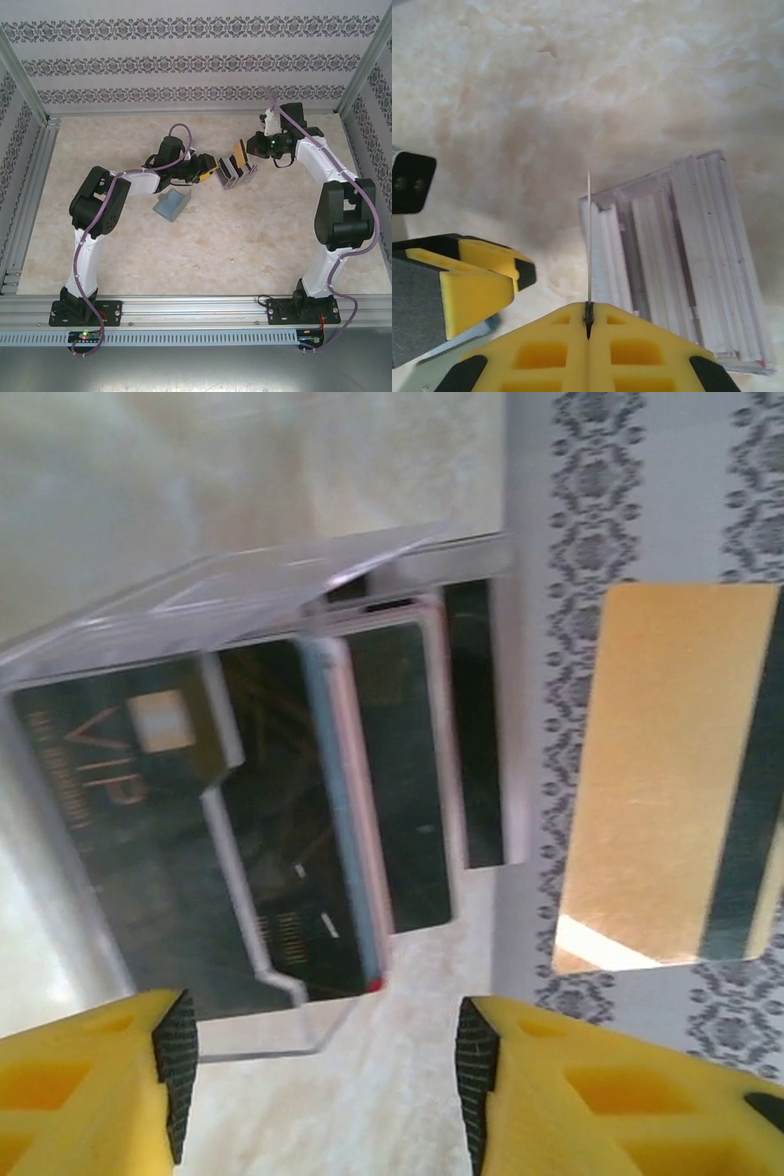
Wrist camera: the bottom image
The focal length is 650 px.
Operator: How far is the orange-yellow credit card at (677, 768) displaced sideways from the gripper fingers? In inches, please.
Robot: 2.9in right
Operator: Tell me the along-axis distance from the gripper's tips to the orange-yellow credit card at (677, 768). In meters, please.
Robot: around 0.055m
